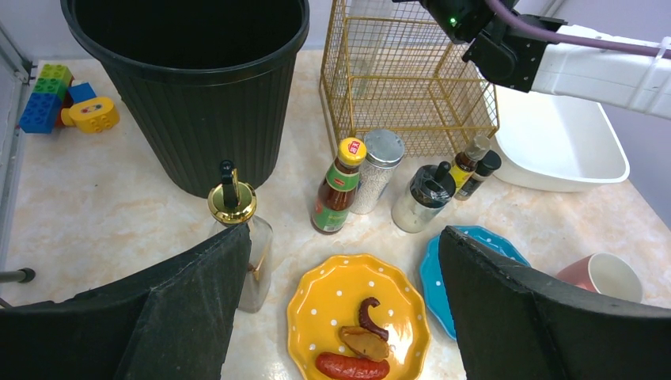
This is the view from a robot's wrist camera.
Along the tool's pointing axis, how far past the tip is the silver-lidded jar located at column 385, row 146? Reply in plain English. The fingertips would draw level with the silver-lidded jar located at column 385, row 146 after a forward move of 257 mm.
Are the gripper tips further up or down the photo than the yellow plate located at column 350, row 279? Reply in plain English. In the photo, the gripper tips appear further up.
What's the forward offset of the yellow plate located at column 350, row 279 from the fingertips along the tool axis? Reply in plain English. For the fingertips to be even with the yellow plate, the arm must advance 141 mm.
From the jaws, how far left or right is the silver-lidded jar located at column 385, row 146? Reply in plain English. In the left-right direction, the silver-lidded jar located at column 385, row 146 is displaced from the claw by 59 mm to the right.
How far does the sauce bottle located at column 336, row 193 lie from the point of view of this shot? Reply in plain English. In camera coordinates, the sauce bottle located at column 336, row 193 has a depth of 437 mm.
